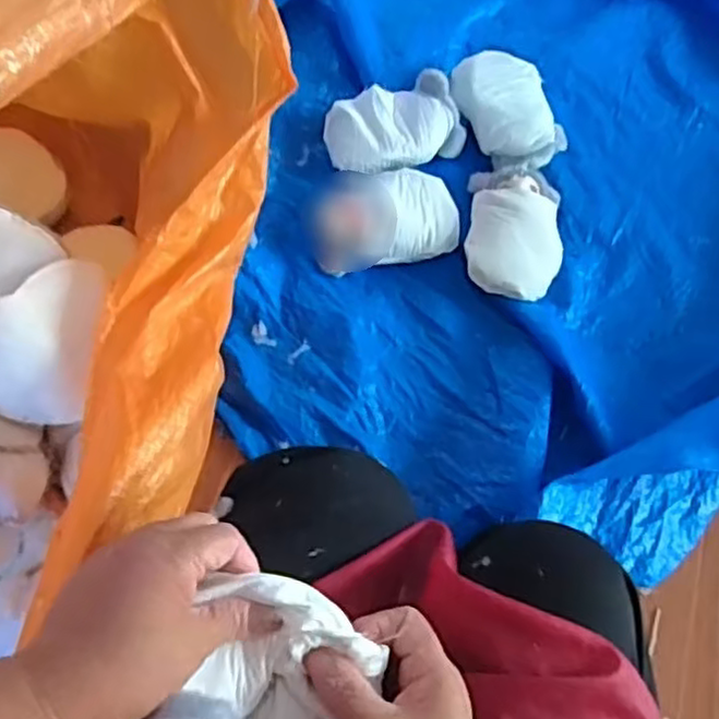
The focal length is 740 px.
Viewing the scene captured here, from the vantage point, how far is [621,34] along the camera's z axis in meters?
1.104

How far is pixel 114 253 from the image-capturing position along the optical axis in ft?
2.877

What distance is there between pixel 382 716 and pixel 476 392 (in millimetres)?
548

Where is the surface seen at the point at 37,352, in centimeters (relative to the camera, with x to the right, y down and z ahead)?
(-32.5, -0.7, 74.8)

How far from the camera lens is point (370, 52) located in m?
1.065

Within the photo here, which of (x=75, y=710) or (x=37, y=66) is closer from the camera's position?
(x=75, y=710)

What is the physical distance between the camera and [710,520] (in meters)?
0.813

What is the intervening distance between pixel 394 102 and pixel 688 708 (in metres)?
0.786

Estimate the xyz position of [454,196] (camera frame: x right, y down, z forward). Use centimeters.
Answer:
(12.5, -21.4, 97.8)

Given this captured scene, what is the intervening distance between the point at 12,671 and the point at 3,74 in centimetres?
37.5

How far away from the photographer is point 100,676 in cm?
32.2

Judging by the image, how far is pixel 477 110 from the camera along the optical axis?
3.232 ft

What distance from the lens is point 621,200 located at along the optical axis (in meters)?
1.003

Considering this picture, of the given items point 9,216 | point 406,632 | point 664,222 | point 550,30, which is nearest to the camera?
point 406,632

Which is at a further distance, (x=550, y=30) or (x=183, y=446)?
(x=550, y=30)

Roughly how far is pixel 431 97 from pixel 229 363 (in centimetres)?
44.8

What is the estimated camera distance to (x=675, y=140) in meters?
1.047

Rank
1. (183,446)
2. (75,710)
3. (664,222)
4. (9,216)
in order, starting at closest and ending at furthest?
(75,710)
(183,446)
(9,216)
(664,222)

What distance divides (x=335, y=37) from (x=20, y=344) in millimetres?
648

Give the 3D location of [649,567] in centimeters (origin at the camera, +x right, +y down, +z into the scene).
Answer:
(29.5, 21.2, 75.8)

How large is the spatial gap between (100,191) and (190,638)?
2.429ft

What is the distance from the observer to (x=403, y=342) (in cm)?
90.6

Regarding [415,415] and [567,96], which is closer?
[415,415]
